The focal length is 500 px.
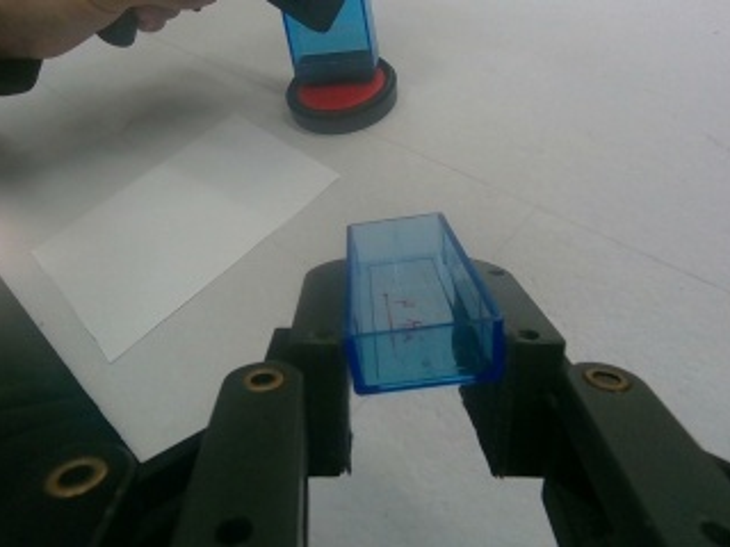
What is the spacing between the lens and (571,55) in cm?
30.6

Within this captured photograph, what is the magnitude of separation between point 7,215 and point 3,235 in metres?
0.018

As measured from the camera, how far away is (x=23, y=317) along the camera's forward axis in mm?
248

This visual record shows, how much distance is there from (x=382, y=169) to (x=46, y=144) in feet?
0.793

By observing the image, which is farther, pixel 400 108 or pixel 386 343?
pixel 400 108

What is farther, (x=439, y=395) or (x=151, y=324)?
(x=151, y=324)

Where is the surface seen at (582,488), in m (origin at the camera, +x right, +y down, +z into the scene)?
(0.028, 0.028, 0.065)

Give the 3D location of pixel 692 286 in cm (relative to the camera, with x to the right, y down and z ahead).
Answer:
(13.3, 0.5, 20.2)

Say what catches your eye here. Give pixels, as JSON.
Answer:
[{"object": "hollow blue cap", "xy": [418, 299]}]

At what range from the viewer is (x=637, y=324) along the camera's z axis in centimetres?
19.5

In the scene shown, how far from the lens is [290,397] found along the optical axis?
67 millimetres

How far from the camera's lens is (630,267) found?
8.30 inches

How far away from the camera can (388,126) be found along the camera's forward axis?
293 mm

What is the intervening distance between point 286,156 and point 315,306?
22.0cm

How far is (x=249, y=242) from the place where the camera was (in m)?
0.255

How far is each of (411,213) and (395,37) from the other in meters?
0.172

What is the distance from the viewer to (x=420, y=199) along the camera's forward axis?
25.4 cm

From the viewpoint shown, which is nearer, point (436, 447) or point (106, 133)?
point (436, 447)
